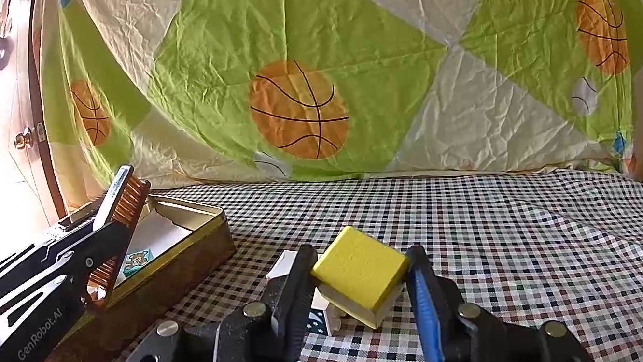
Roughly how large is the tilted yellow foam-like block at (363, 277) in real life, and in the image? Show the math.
Real size ≈ 3.0 cm
Edges: (322, 254), (396, 296)
Apparent size = √((396 - 322)² + (296 - 254)²) = 85 px
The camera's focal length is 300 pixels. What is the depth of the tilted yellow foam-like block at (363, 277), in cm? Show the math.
Depth = focal length × real size / apparent size = 300 × 3.0 / 85 = 10.6 cm
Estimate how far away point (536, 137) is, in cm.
41.7
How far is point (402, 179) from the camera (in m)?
0.475
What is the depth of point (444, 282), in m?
0.091
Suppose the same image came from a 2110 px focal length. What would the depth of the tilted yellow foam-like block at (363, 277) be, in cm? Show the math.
Depth = focal length × real size / apparent size = 2110 × 3.0 / 85 = 74.5 cm
